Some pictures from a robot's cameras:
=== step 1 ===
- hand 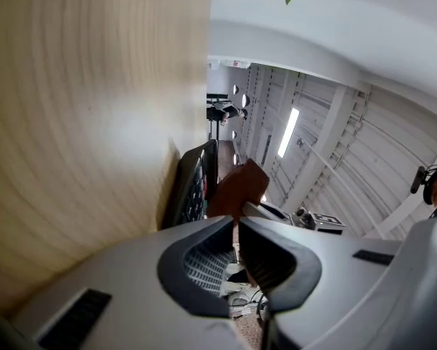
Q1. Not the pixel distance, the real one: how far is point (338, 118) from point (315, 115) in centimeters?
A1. 83 cm

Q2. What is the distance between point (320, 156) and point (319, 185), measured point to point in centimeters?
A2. 83 cm

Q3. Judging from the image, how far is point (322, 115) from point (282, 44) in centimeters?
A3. 201 cm

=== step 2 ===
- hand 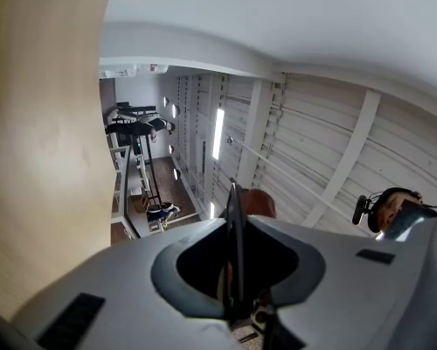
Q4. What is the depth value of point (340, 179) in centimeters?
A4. 113 cm

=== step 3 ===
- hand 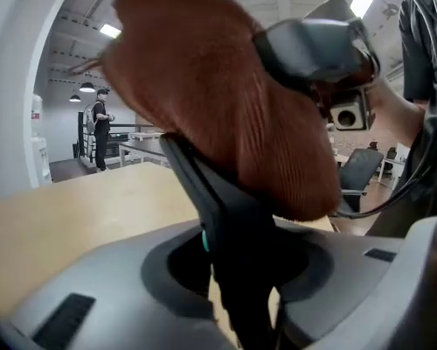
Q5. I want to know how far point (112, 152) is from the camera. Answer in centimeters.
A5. 335 cm

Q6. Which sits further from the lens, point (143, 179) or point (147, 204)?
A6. Point (143, 179)

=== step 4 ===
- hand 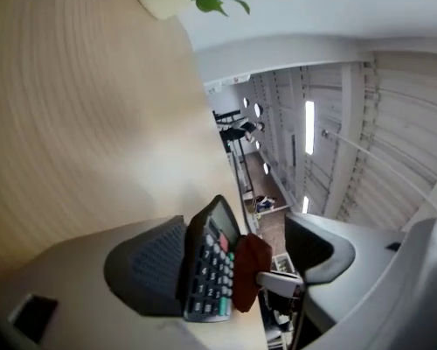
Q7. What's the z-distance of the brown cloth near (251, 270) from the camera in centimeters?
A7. 22 cm

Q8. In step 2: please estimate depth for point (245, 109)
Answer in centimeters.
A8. 258 cm

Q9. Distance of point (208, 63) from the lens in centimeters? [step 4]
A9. 84 cm

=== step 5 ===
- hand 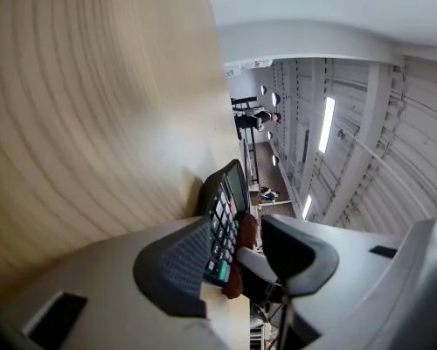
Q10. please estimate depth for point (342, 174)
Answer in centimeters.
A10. 227 cm

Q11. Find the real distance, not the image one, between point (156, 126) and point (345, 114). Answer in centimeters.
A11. 331 cm

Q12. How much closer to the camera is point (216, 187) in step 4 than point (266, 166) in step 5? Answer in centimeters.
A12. 443 cm

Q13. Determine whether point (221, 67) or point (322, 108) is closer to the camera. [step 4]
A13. Point (221, 67)

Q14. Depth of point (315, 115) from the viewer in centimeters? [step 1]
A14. 213 cm

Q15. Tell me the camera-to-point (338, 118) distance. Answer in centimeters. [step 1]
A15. 142 cm

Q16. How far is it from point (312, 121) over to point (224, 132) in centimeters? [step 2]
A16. 232 cm

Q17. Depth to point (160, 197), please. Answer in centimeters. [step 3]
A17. 46 cm

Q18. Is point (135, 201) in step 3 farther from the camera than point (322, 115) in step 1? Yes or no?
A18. No

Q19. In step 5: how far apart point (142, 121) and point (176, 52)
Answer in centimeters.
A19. 10 cm

